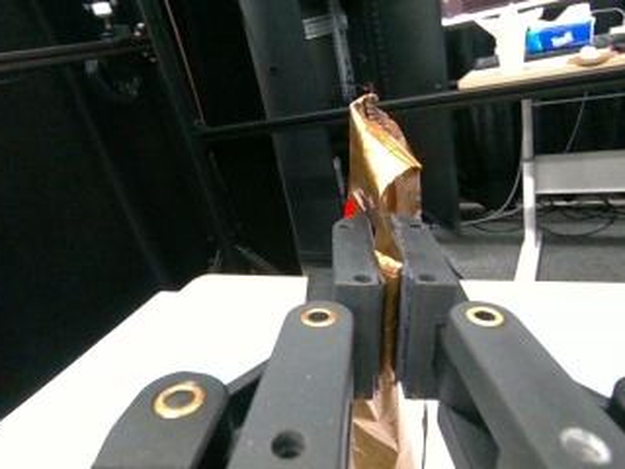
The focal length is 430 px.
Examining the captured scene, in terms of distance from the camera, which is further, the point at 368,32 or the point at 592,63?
the point at 368,32

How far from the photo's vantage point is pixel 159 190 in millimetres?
1427

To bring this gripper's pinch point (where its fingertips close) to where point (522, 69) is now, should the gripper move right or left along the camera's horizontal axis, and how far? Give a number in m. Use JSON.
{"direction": "right", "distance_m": 0.511}

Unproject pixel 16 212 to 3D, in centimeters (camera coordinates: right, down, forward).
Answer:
(-71.3, -5.4, 106.4)

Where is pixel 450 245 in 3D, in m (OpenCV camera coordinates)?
(0.603, 0.047, 1.825)

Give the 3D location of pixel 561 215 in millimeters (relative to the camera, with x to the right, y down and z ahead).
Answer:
(1098, -82, 1799)

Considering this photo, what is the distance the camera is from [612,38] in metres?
1.079

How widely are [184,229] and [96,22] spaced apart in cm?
67.0

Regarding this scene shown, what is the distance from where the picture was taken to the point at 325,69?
184.9cm

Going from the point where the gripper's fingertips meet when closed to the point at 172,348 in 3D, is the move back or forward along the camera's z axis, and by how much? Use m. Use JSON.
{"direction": "forward", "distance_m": 0.388}

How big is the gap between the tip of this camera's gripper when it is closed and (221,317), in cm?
45.0

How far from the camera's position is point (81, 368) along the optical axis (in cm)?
51.1

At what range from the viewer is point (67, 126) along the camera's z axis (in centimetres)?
116.6

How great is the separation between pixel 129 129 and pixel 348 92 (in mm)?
1001

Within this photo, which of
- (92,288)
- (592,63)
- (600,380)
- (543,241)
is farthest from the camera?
(543,241)

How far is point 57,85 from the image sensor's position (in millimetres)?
1144

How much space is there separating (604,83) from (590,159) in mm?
674

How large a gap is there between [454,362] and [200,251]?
5.184 feet

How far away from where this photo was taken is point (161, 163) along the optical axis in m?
1.435

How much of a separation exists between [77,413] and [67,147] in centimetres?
93.2

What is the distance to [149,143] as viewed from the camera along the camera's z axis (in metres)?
1.394

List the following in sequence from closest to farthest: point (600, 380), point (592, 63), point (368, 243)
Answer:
1. point (368, 243)
2. point (600, 380)
3. point (592, 63)

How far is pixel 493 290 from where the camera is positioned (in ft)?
1.463

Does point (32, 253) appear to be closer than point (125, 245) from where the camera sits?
Yes

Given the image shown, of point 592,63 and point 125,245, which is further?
point 125,245

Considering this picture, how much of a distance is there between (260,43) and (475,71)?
661 mm

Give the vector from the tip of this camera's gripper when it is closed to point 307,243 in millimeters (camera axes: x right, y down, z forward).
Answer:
(-32, 26, 1472)
